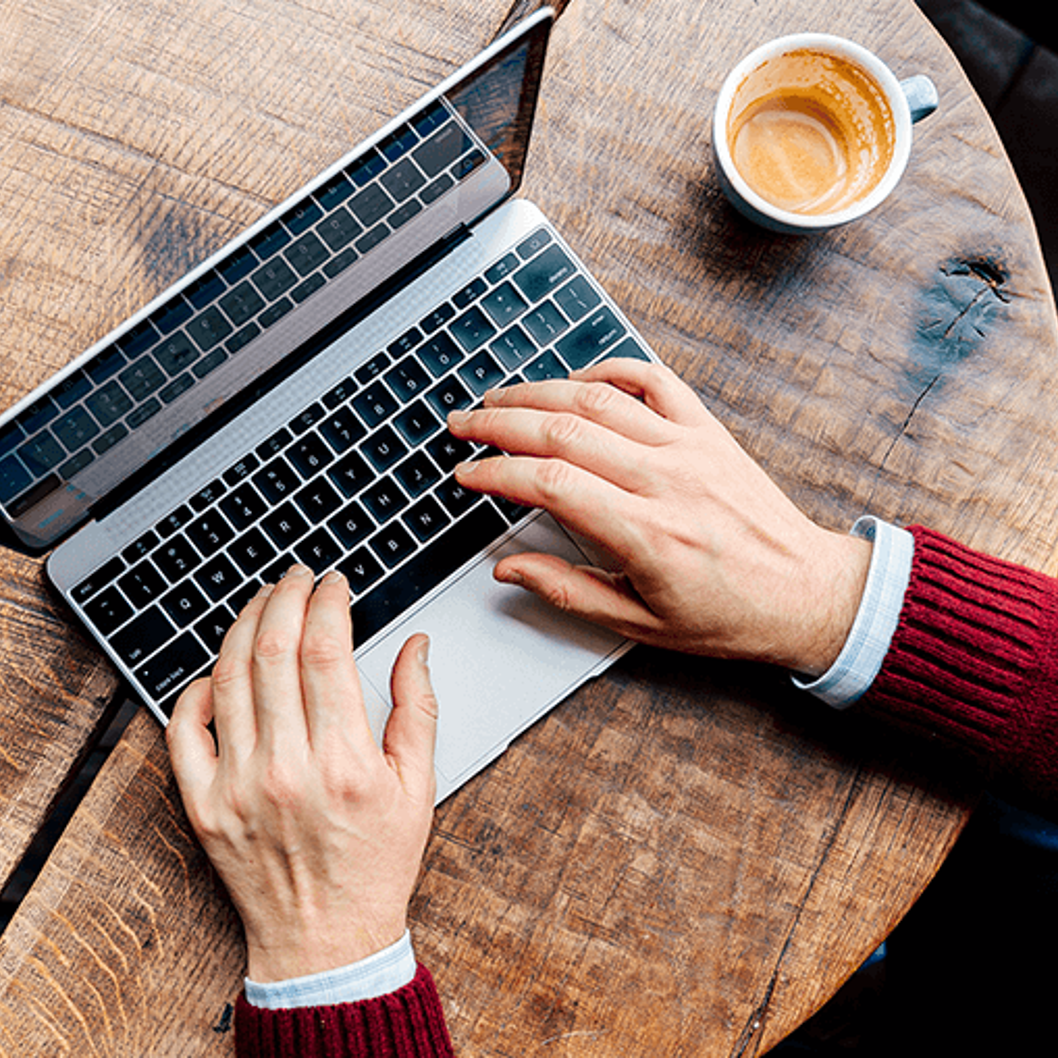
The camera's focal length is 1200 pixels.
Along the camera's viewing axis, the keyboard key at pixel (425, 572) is 522 mm out.
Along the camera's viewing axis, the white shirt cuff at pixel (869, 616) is 522 mm out.
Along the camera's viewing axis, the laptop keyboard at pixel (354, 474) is 521 mm out.
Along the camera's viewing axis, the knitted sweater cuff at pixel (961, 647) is 519 mm out.
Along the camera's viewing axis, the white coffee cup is 556 mm out.
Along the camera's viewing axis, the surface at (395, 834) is 500 mm out.
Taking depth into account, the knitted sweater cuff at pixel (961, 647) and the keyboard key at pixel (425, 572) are 234 mm apart.
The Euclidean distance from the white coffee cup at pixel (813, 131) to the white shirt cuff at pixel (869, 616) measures 225 mm.
